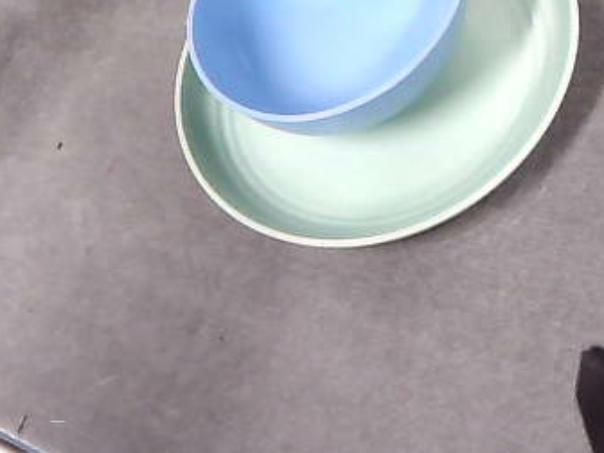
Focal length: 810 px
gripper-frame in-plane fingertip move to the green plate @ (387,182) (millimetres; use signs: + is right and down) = 49, 65
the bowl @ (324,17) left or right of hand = right
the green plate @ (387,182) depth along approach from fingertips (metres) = 0.25
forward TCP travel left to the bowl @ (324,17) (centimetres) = 33
